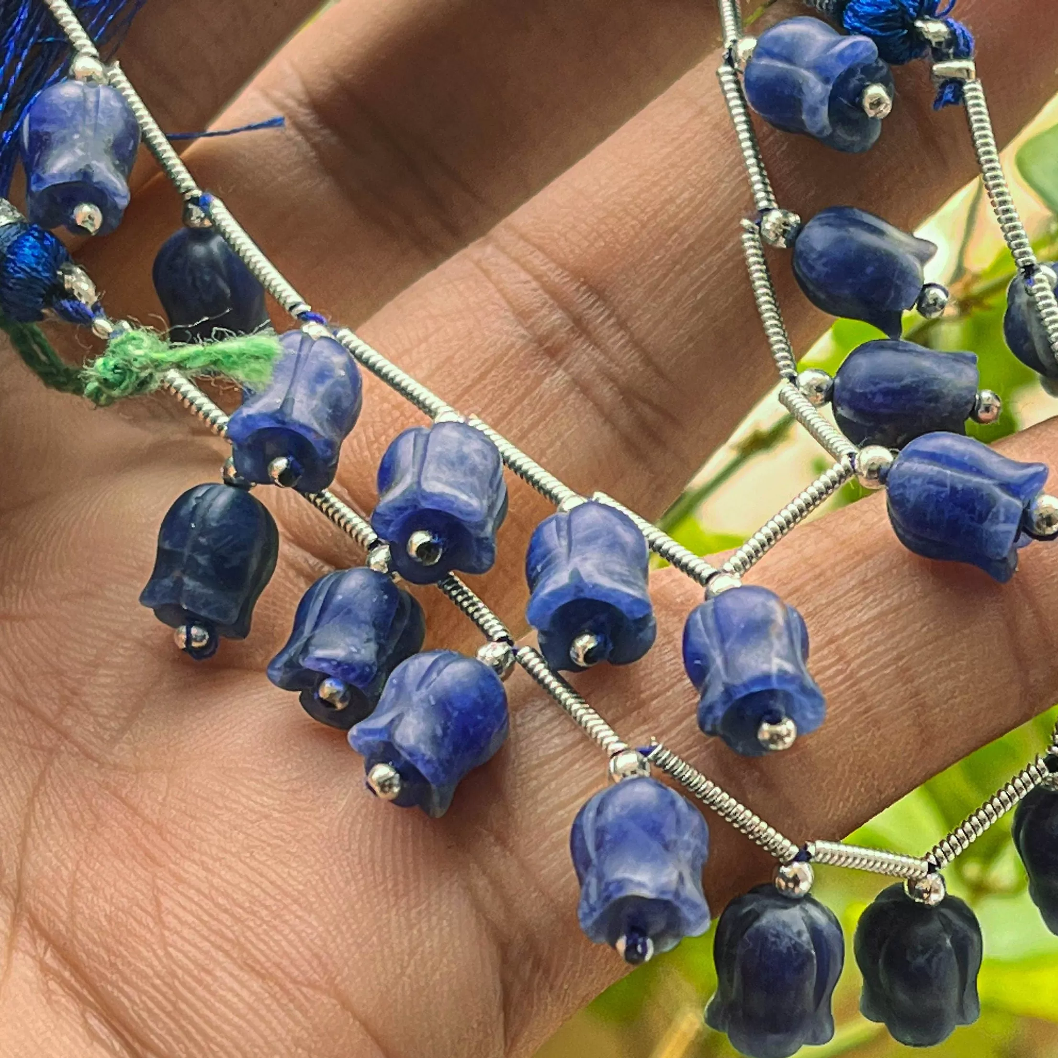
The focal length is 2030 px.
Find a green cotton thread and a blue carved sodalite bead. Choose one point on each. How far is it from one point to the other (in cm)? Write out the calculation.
Green cotton thread: pixel (161, 356), depth ≈ 16.9 cm
Blue carved sodalite bead: pixel (639, 868), depth ≈ 15.1 cm
Offset in the image plane ≈ 5.7 cm
Depth offset = 16.9 - 15.1 = 1.8 cm
Total distance = √(offset in the image plane² + depth offset²) = √(5.7² + 1.8²) = 6.0 cm
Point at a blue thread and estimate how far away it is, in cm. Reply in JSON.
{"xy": [227, 131], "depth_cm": 19.7}
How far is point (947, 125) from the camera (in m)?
0.188
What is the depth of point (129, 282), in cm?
19.9
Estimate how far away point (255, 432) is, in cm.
16.4
